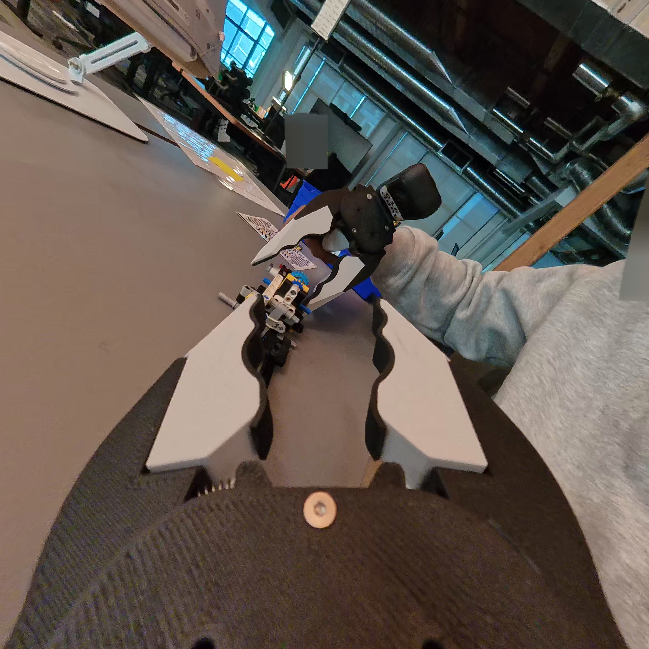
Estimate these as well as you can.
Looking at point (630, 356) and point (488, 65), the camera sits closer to point (630, 356).
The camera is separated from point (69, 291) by 16.0 cm.
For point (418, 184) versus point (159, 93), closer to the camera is point (418, 184).
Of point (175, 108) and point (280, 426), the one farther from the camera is point (175, 108).
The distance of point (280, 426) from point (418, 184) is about 22.5 cm.
